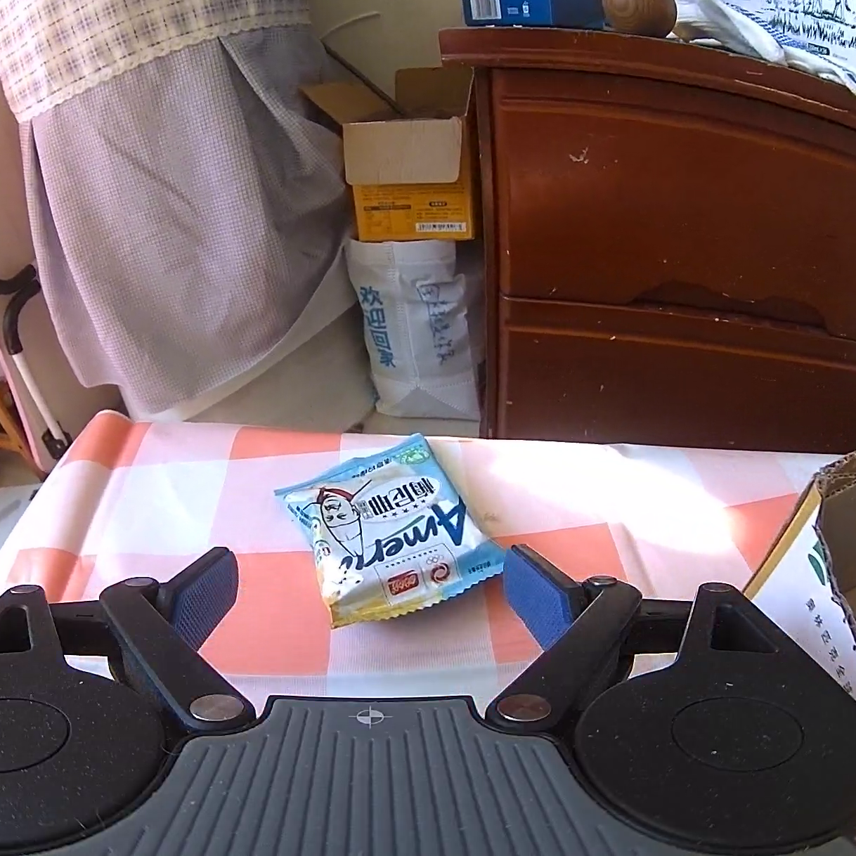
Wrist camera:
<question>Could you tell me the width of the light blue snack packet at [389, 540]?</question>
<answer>6.1 centimeters</answer>
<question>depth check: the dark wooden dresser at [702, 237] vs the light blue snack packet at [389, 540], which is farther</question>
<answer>The dark wooden dresser</answer>
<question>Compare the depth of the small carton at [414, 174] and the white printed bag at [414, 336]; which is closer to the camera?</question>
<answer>The small carton</answer>
